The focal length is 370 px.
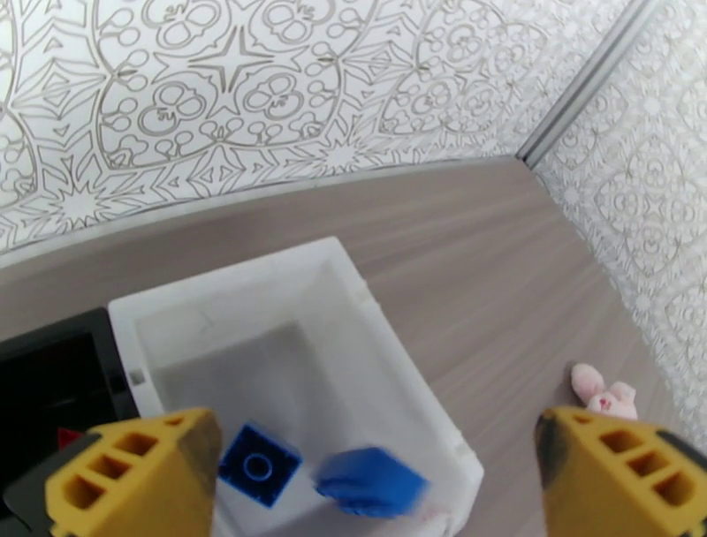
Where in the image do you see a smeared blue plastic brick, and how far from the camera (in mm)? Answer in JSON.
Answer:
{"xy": [372, 481], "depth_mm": 125}

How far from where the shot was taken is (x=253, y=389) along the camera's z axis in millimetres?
202

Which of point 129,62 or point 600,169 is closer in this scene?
point 129,62

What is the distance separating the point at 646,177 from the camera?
408mm

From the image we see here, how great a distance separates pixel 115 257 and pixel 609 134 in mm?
612

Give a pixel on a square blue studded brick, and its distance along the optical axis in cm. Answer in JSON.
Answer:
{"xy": [258, 464], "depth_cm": 14.3}

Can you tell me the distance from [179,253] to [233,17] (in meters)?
0.163

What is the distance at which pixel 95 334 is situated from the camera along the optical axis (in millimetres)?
114

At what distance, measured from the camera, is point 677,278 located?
393 millimetres

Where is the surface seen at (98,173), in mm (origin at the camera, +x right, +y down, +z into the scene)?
(-197, -60, 203)

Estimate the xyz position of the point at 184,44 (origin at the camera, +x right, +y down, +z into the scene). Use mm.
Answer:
(-113, -128, 171)

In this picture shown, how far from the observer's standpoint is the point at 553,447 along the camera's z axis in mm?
80

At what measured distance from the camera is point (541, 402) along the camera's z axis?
0.275 metres

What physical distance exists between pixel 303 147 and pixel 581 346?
0.341m

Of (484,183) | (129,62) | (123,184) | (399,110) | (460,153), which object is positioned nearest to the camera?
(129,62)

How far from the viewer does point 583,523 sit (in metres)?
0.056

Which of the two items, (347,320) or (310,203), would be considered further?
(310,203)

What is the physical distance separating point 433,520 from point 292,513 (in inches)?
3.12

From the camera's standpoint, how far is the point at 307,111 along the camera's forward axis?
277 mm
